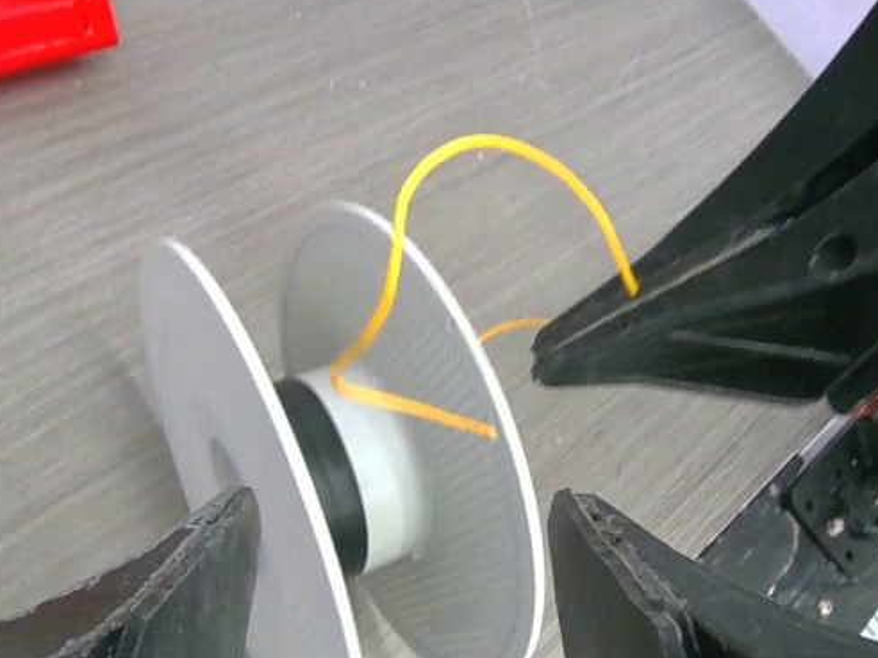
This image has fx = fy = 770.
Should you shift left or right to be lined up with the spool at (459, 546)?

Right.

Question for the scene: gripper goes 10 cm ahead in its facing direction — is the spool at (459, 546) still beyond it?

No.

